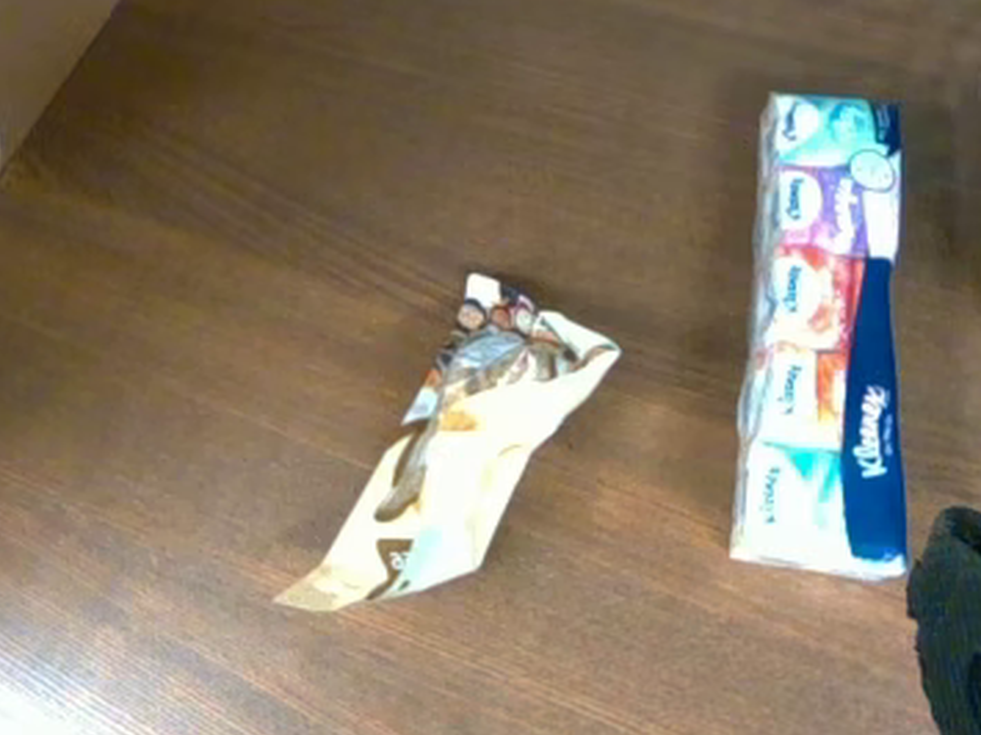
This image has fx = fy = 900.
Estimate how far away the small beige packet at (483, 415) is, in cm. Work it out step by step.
Actual size: about 17.6 cm
Edge pixels: (374, 598), (546, 312)
Size in pixels = sqrt((546 - 374)^2 + (598 - 312)^2) = 334 px
Distance = focal length * actual size / size in pixels = 900 * 17.6 / 334 = 47.4 cm
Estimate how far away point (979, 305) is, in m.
0.518
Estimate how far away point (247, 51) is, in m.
0.685
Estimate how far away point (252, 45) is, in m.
0.687
